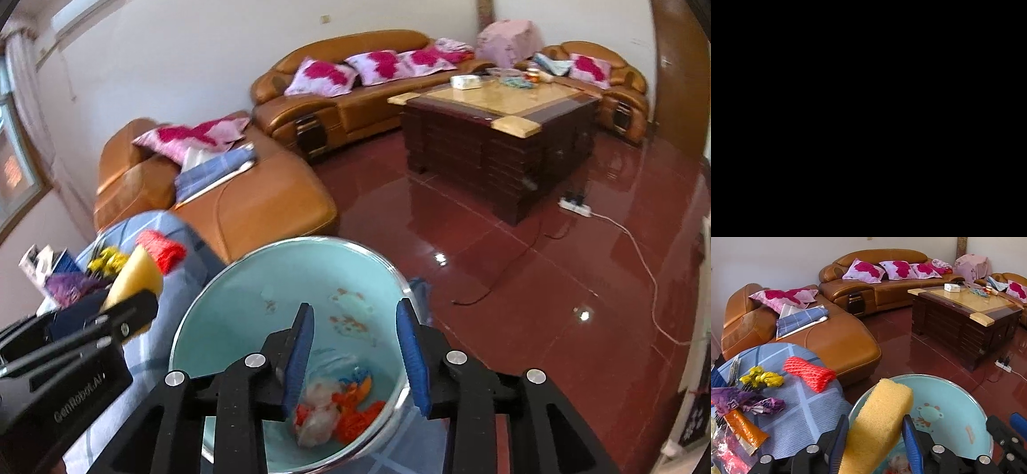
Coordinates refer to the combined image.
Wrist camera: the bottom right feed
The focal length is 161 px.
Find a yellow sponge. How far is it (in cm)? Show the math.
Location: (876, 429)
Opposite edges: (852, 422), (894, 447)
Size in the image = √((894 - 852)² + (447 - 422)²) = 49 px
Actual size ≈ 3.6 cm
Distance = focal length × actual size / size in the image = 161 × 3.6 / 49 = 11.8 cm
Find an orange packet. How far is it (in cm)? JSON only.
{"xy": [744, 431], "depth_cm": 18.0}
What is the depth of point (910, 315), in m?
1.854
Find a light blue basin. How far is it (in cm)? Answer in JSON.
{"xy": [952, 416], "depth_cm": 28.2}
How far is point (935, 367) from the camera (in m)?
1.181
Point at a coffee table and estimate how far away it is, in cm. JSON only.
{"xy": [965, 312], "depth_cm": 89.1}
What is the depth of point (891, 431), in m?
0.108
